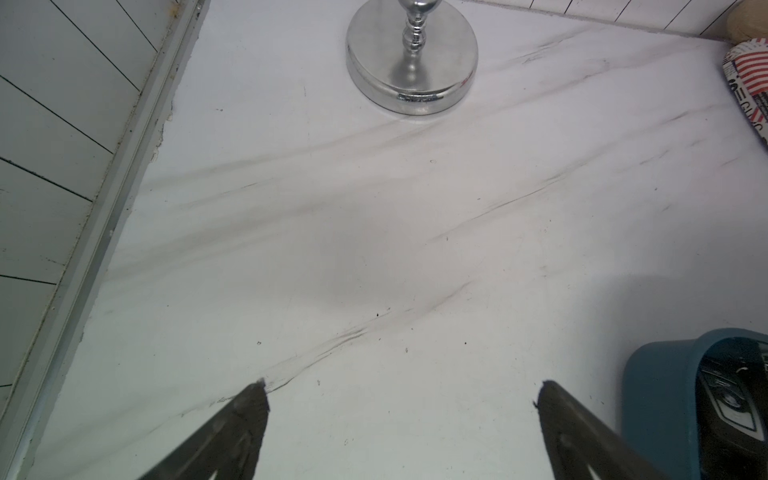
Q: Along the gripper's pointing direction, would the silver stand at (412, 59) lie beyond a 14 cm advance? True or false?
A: true
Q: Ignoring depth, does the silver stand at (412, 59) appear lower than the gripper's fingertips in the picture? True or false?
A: false
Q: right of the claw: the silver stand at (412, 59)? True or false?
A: true
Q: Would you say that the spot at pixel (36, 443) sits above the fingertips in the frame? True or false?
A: false
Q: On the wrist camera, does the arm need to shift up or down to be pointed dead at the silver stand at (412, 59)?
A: up
